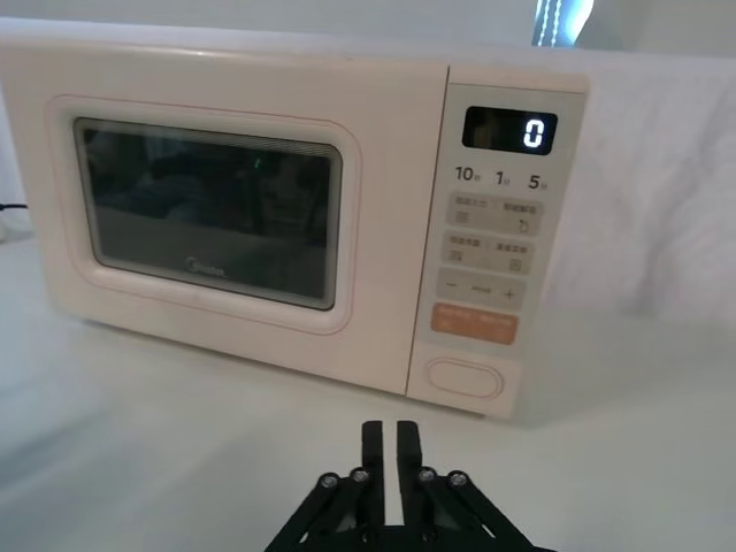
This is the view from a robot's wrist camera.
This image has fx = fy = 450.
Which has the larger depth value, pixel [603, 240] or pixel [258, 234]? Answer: Pixel [603, 240].
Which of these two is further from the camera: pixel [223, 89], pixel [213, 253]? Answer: Pixel [213, 253].
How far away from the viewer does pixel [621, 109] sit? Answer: 545 mm.
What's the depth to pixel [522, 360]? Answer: 318 mm.
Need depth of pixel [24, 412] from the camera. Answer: 324 mm.
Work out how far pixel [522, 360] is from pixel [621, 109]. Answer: 400 mm.
